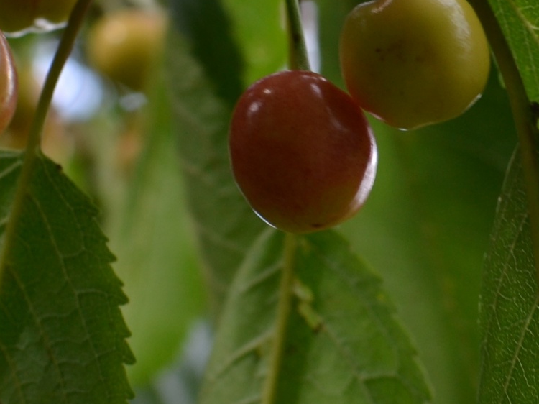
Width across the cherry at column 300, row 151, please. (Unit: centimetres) 1.6 cm
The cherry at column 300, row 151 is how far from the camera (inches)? 6.5 in
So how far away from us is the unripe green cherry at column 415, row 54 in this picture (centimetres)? 16.7 cm
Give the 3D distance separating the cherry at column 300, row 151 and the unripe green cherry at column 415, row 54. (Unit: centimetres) 1.7 cm
